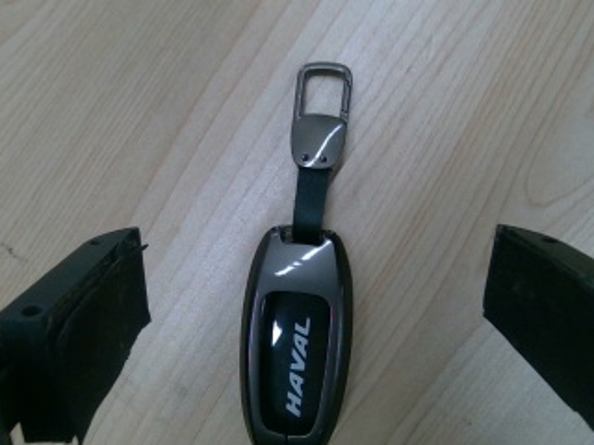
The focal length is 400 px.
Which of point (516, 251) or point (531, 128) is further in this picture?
point (531, 128)

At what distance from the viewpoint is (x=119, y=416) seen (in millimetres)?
173

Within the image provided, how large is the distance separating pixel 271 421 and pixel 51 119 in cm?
15.9

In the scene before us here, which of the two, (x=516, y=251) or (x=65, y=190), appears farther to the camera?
(x=65, y=190)

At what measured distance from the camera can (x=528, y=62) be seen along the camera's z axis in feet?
0.502

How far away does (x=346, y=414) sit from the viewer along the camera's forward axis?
16.3cm

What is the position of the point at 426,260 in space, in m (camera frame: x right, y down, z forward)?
(0.050, 0.015, 0.159)

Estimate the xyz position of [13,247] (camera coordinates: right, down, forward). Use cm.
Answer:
(-12.9, 1.1, 17.6)

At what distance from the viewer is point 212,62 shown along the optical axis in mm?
164

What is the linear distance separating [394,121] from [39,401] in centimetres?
14.2

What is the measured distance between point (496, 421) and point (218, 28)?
0.190 m

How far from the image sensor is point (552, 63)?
0.152 meters

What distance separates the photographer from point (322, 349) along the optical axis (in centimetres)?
15.0

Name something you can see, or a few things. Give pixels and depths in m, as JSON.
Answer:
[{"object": "key fob", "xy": [297, 342], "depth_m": 0.152}]

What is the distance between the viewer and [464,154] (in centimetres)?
15.6

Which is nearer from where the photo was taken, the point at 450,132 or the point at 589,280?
the point at 589,280

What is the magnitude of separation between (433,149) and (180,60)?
10.8cm

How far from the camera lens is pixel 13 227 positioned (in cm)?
17.5
